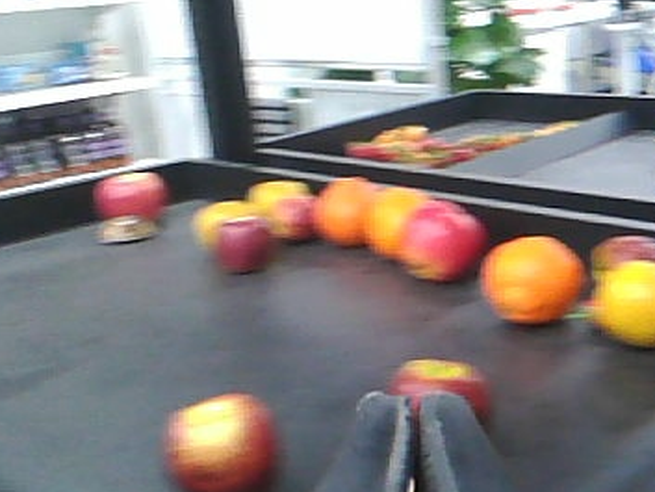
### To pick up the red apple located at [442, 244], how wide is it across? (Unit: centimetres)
Looks like 9.5 centimetres.

